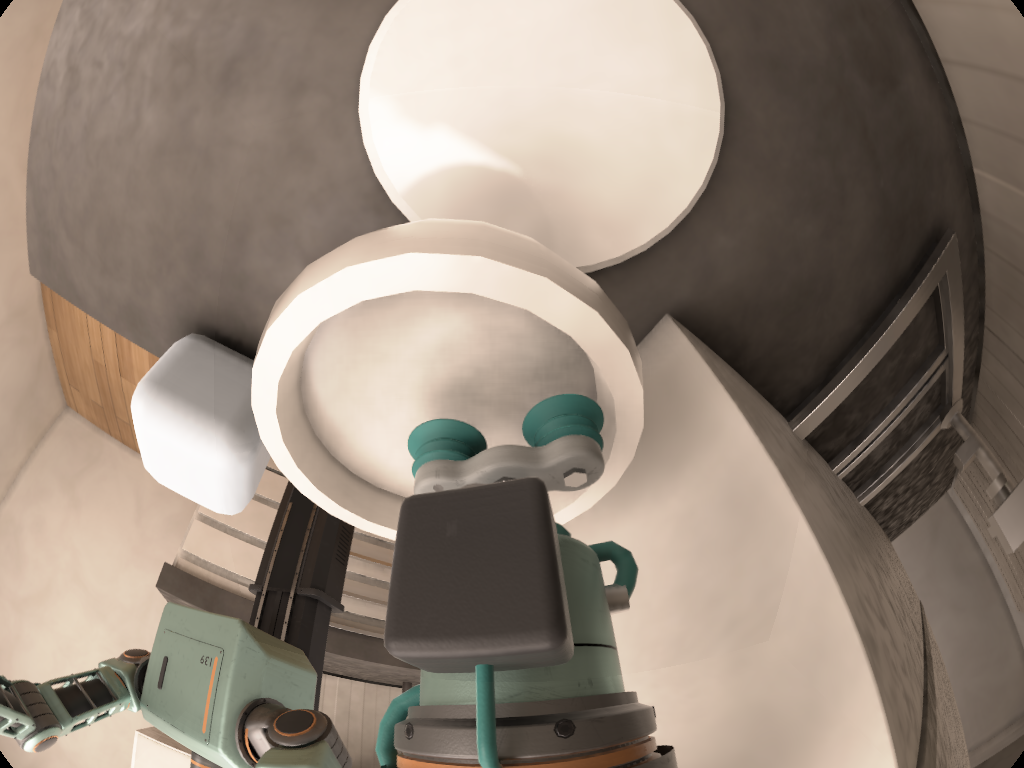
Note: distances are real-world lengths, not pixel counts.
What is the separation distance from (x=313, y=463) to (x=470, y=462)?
0.304 feet

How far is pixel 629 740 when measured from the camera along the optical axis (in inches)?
1.89

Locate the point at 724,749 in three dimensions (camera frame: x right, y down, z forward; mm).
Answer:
(108, 185, 106)

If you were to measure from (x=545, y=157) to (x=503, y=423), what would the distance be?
166mm

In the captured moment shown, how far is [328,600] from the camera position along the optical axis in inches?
25.92

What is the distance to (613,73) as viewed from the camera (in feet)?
0.569

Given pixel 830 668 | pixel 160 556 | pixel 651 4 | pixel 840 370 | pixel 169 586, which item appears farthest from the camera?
pixel 160 556

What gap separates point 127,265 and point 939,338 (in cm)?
109.7

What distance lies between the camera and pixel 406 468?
195 mm

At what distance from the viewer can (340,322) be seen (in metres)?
0.138

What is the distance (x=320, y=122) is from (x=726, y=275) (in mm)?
339

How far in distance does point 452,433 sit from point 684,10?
0.294m

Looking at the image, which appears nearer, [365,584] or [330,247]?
[330,247]

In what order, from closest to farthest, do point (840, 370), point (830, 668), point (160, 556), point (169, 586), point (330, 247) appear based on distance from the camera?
point (830, 668), point (330, 247), point (840, 370), point (169, 586), point (160, 556)

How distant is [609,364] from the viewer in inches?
5.17

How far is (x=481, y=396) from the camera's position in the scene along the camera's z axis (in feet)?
0.554

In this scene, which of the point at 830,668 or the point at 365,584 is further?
the point at 365,584

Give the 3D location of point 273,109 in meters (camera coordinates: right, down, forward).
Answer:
(-0.166, -0.191, 0.178)

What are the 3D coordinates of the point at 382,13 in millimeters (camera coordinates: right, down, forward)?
(-83, -237, 149)

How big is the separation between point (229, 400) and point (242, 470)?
0.056m

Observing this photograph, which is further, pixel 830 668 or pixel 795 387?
pixel 795 387

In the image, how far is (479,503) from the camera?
0.072 meters

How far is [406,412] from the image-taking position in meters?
0.172
